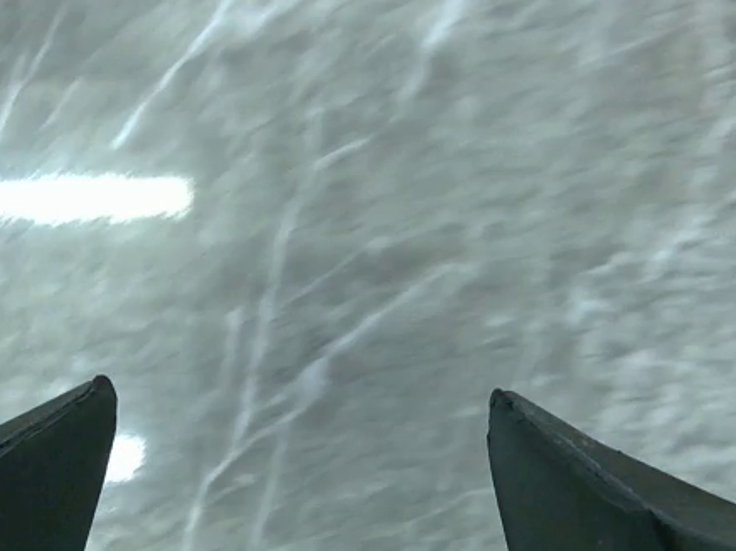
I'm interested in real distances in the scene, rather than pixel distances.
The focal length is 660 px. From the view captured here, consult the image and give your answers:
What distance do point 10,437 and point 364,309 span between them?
0.681ft

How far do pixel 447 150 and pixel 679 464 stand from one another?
0.669ft

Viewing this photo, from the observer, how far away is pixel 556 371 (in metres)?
0.327

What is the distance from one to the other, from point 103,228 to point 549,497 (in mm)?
224

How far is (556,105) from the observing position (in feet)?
1.052

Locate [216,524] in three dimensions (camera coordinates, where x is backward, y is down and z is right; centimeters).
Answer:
(-28.9, 11.4, -6.9)

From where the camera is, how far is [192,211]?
0.282 metres

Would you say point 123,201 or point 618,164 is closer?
point 123,201

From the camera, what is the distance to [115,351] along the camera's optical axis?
276mm

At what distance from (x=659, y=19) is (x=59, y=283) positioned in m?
0.303

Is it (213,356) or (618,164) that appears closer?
(213,356)

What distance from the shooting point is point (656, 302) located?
338 mm

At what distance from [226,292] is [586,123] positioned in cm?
18.7

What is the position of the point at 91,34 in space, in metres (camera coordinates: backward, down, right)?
(-0.269, -0.099, -0.113)

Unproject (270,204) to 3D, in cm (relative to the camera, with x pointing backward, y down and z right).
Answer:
(-29.0, -3.1, -4.3)

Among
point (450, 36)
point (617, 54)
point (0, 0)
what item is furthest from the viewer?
point (617, 54)

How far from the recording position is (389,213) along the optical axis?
0.303 metres

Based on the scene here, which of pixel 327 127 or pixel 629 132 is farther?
pixel 629 132

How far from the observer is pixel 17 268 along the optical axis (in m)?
0.265

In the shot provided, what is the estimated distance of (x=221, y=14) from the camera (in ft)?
0.924

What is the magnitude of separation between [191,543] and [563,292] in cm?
21.2

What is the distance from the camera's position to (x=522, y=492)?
0.403ft

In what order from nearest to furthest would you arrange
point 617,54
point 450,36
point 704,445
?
point 450,36 → point 617,54 → point 704,445
